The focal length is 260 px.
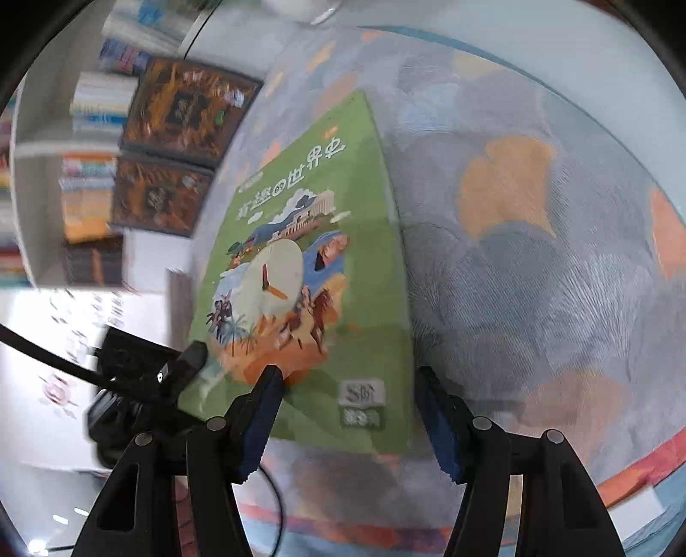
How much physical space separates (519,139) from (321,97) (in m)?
0.189

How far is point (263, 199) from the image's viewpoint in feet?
0.634

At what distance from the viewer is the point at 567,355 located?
7.5 cm

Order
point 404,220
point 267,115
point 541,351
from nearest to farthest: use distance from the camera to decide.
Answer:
point 541,351 → point 404,220 → point 267,115

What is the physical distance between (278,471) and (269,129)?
15.58 inches

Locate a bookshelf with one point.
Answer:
(90, 142)

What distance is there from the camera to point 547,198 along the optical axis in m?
0.081

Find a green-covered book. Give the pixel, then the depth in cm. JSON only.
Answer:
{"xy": [309, 266], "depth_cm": 14.0}

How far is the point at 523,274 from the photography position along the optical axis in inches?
3.57

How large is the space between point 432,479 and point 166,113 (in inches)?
23.66

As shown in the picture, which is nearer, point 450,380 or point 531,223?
point 531,223

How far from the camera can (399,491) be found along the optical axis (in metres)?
0.125

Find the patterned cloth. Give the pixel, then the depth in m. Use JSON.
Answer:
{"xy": [536, 257], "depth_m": 0.086}

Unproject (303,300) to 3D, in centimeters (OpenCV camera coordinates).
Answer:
(-2.2, -0.1, 13.6)

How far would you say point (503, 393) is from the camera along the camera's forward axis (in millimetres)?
93

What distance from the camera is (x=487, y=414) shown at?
0.097 meters

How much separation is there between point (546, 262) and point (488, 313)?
3.4 centimetres

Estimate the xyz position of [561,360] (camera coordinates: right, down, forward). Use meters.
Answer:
(0.085, 0.023, 0.077)

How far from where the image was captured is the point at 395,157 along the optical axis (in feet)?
0.448

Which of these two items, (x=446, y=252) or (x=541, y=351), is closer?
(x=541, y=351)
